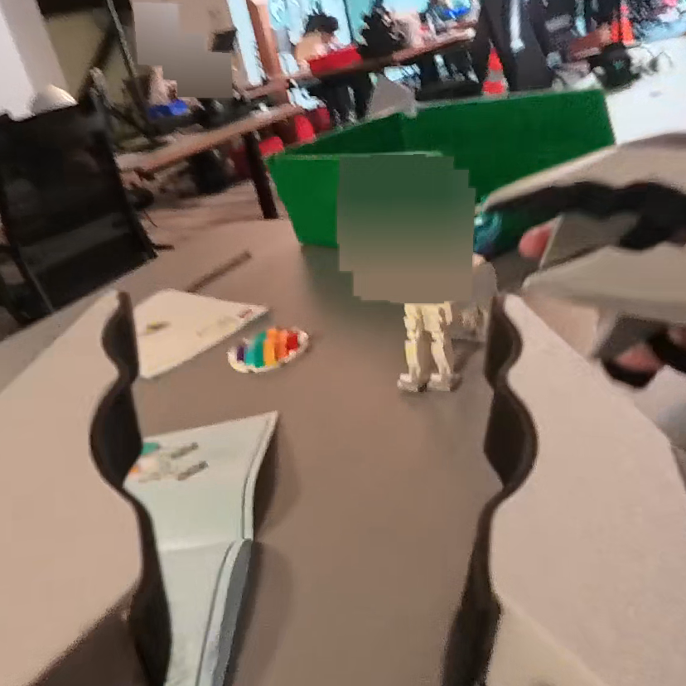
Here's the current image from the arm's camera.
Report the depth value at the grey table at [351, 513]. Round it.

Roughly 13 inches from the viewpoint.

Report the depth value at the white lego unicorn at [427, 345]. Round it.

Roughly 16 inches from the viewpoint.

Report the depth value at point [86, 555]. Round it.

Roughly 3 inches from the viewpoint.

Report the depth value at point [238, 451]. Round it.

Roughly 15 inches from the viewpoint.

